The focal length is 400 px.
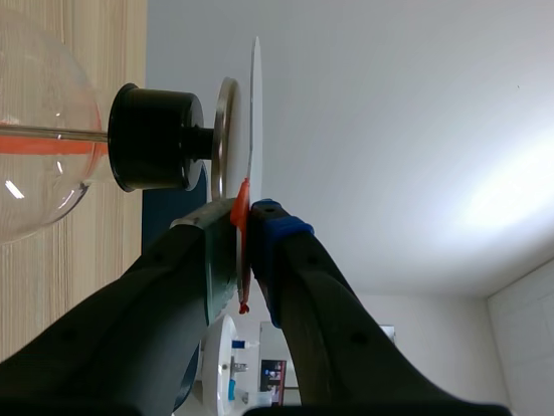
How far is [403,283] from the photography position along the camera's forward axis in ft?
7.985

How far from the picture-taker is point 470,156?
1391 millimetres

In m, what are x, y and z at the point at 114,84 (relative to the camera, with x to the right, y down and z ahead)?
(-0.168, -0.127, 0.406)

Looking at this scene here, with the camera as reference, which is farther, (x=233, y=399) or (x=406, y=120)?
(x=233, y=399)

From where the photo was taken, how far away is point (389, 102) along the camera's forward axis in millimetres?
1203

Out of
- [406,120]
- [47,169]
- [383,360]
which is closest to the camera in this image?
[383,360]

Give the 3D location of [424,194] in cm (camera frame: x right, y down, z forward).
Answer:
(61.1, -5.6, 161.4)

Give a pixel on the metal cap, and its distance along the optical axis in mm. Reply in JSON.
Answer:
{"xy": [224, 137], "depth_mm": 128}

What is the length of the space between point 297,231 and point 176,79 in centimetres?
118.2

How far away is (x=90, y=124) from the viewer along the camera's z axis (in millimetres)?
127

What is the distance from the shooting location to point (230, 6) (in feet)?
3.148

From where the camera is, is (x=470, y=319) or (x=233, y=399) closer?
(x=233, y=399)

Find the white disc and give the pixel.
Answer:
[255, 117]

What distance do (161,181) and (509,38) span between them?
3.777 ft

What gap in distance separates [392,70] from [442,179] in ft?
1.962

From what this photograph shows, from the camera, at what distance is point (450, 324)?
2.523 metres

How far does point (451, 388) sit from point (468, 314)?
49.1cm

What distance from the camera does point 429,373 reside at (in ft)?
7.809

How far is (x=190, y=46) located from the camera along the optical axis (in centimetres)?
107.1
